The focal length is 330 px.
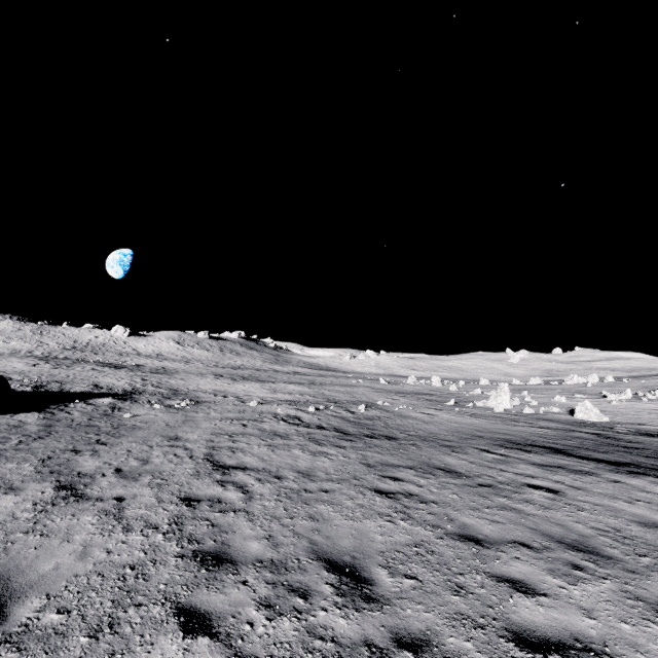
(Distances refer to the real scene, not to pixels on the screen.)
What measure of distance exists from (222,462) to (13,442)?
23.1 feet

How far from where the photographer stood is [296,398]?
81.7 feet

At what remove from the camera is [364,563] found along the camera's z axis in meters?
4.74

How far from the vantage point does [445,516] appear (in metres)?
6.42

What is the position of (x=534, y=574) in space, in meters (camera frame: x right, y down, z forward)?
(2.94, 3.52, 4.72)

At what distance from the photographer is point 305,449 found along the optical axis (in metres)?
10.8

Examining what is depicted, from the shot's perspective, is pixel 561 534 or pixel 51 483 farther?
pixel 51 483

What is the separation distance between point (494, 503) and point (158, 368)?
44.1m

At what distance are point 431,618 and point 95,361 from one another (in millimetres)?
54111

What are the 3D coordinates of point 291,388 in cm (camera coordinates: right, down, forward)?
(-365, 574, 3197)

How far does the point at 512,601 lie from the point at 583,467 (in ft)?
28.6

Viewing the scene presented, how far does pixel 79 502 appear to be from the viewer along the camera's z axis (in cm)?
628

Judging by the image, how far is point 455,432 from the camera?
15164 millimetres

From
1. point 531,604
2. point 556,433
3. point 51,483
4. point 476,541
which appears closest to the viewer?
point 531,604

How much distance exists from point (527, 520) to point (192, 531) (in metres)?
6.23

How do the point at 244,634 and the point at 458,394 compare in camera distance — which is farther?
the point at 458,394

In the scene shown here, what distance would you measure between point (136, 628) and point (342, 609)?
2212mm

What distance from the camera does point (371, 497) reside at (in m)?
7.18

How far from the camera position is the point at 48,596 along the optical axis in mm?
3801

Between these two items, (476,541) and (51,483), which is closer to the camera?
(476,541)

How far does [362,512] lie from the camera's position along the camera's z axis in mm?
6406

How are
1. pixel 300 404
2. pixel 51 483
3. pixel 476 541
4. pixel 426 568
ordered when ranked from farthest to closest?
pixel 300 404
pixel 51 483
pixel 476 541
pixel 426 568

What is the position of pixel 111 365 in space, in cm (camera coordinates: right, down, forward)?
(-2766, 464, 4184)
